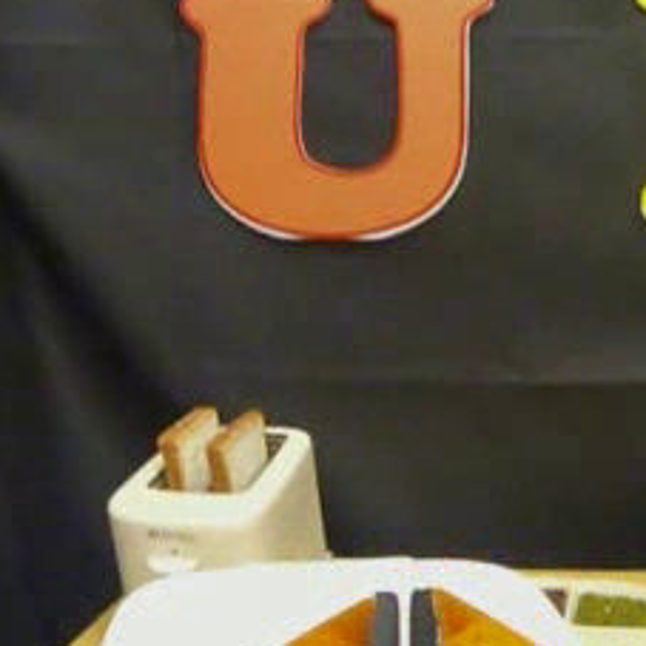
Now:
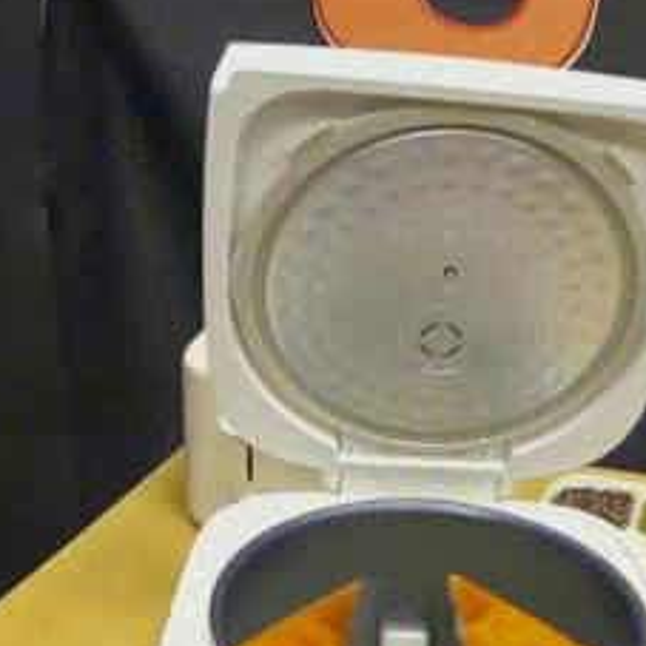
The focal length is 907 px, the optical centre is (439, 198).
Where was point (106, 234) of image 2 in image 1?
[37, 394]
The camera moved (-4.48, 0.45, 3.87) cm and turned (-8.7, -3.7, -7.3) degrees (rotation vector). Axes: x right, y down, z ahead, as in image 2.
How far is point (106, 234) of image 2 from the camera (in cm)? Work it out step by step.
Match in image 1: (37, 394)
Lens distortion: too large to triangulate
Depth by eye: about 90.7 cm
